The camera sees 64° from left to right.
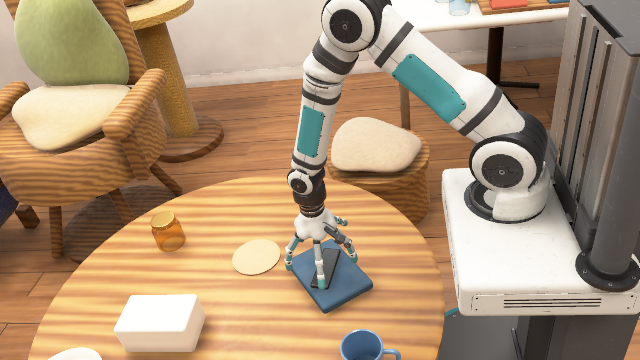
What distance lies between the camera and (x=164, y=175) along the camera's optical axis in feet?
8.193

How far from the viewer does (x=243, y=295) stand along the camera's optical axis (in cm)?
135.1

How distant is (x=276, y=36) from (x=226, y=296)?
238.7cm

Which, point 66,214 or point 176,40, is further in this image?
point 176,40

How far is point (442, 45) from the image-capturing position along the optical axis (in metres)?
3.310

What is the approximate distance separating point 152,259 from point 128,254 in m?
0.090

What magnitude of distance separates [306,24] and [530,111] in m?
1.486

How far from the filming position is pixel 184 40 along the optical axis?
3463mm

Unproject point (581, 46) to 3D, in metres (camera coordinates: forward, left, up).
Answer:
(0.813, -0.417, 0.213)

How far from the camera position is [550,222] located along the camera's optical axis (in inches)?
35.14

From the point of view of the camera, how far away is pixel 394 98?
312.6 centimetres

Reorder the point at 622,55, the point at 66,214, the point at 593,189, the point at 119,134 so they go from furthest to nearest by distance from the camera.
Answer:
the point at 66,214
the point at 119,134
the point at 593,189
the point at 622,55

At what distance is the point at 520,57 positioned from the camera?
3.295 m

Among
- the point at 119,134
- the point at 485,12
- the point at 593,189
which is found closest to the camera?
the point at 593,189

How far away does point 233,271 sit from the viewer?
4.683ft

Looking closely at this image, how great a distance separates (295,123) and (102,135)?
129.5 cm

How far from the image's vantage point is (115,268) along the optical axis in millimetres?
1504

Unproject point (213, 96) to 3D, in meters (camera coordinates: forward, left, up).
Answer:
(3.500, 0.730, 0.573)

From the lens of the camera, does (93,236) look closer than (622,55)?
No

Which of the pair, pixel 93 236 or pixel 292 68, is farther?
pixel 292 68

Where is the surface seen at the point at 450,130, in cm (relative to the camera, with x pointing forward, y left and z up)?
(275.5, -70.4, 26.7)

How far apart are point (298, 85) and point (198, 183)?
113.0 cm

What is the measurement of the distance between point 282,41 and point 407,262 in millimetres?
2383
